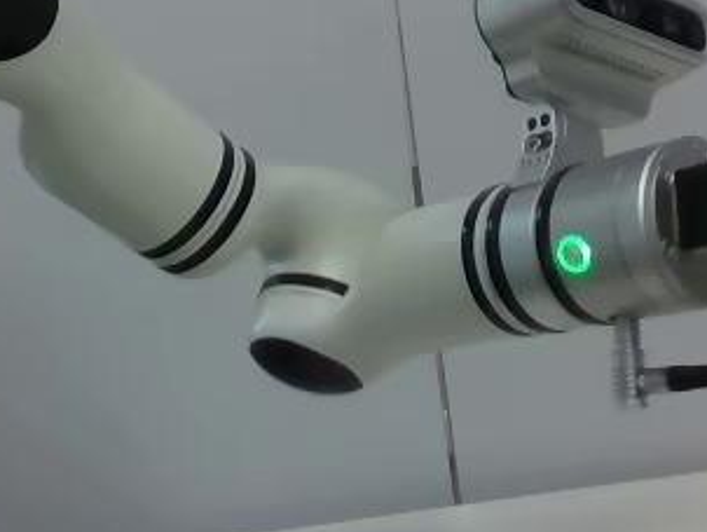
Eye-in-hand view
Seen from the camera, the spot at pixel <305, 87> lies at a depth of 871 mm.
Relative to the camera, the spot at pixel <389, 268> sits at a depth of 564 mm.
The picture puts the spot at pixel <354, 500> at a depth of 901 mm.
